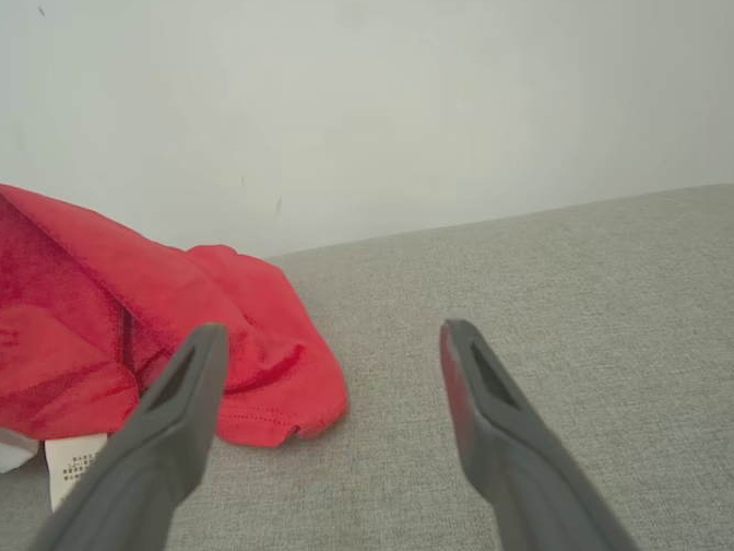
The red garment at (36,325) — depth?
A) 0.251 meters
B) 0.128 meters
A) 0.251 meters

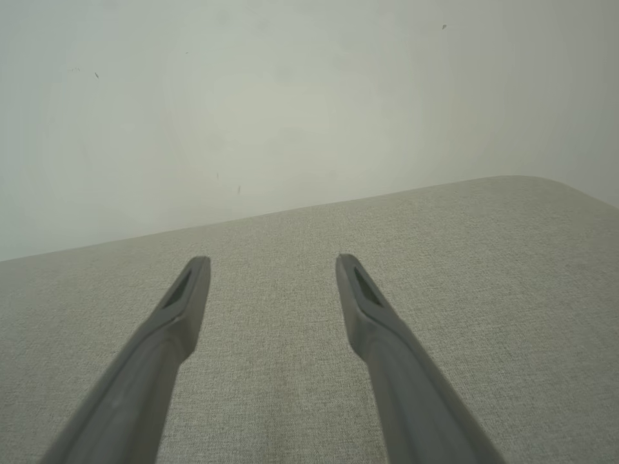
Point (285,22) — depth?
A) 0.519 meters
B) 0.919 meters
A) 0.519 meters

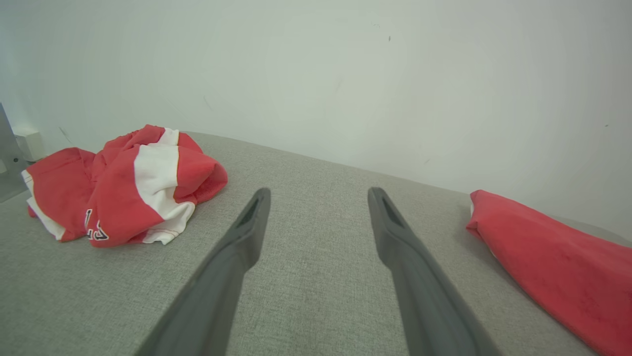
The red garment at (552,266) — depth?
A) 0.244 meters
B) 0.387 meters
A) 0.244 meters

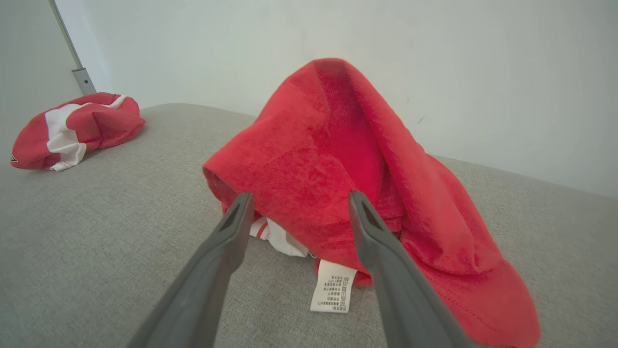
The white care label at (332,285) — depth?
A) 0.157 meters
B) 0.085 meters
A) 0.157 meters

